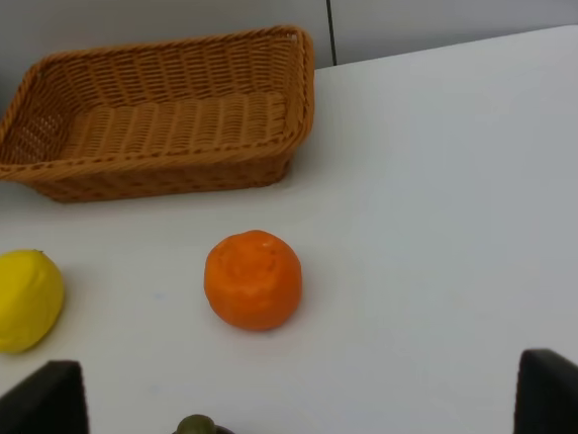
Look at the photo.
Which is closer to the camera if you compare point (326, 113) and point (387, 260)?
(A) point (387, 260) (B) point (326, 113)
A

Which is closer to the camera if you compare point (404, 227) and point (128, 22)?
(A) point (128, 22) (B) point (404, 227)
B

Which is closer to the camera if you compare point (89, 399) and the light basket seen at (150, 172)?
(A) point (89, 399) (B) the light basket seen at (150, 172)
A

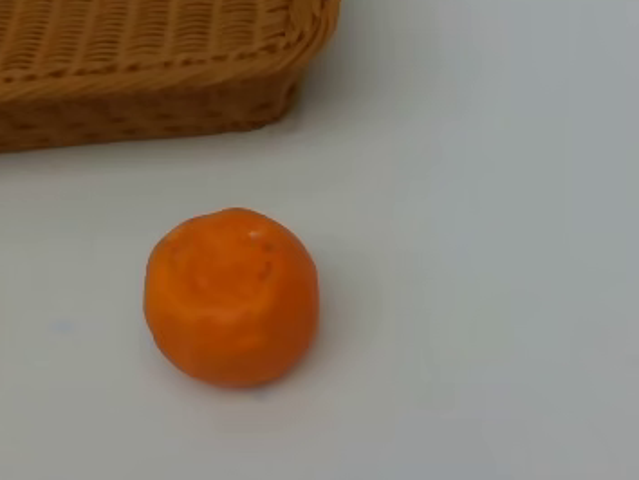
Which is closer to the camera if you compare point (278, 150) and the orange seen at (233, 298)?
(A) point (278, 150) (B) the orange seen at (233, 298)
B

